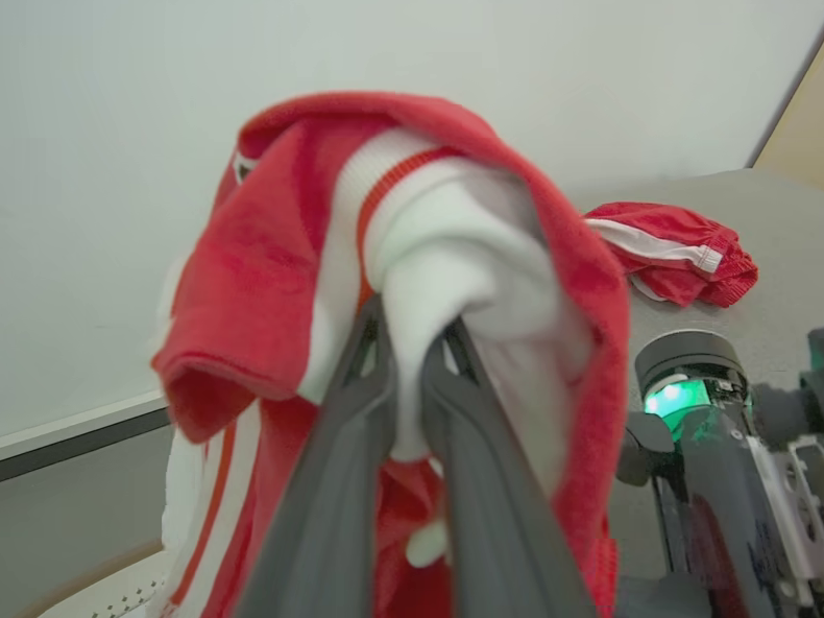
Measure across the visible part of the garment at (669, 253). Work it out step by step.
Real size ≈ 10.0 cm
Edges: (657, 300), (681, 208)
Apparent size = √((681 − 657)² + (300 − 208)²) = 95 px
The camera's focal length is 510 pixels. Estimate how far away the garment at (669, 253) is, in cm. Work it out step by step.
Distance from the camera = focal length × real size ÷ apparent size = 510 × 10.0 ÷ 95 = 53.7 cm
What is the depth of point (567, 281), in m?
0.088
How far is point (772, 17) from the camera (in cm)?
116.4
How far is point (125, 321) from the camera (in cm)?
59.3
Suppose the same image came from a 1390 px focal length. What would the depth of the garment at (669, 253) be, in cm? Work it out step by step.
Distance from the camera = focal length × real size ÷ apparent size = 1390 × 10.0 ÷ 95 = 146.3 cm
